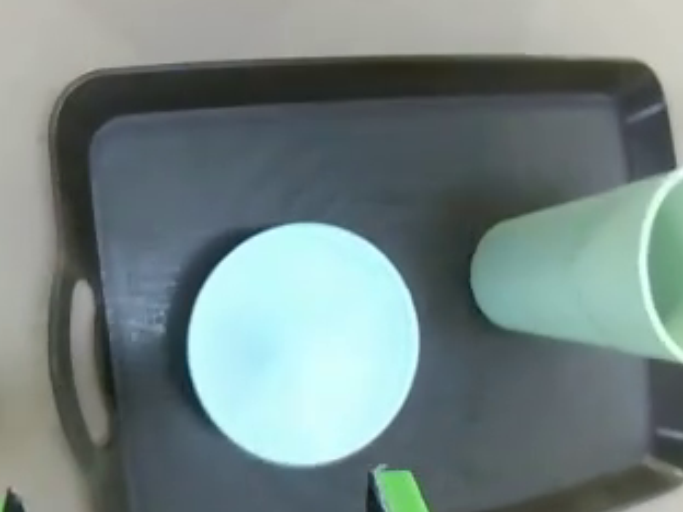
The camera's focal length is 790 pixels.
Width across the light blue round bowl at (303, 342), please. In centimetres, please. My estimate is 11.5 cm.
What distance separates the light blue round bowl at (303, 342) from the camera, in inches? The camera is 14.8 in from the light blue round bowl at (303, 342).
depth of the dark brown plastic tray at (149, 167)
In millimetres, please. I'd say 410 mm.
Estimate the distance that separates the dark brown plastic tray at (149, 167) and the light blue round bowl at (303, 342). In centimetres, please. About 12.3 cm, straight-line.
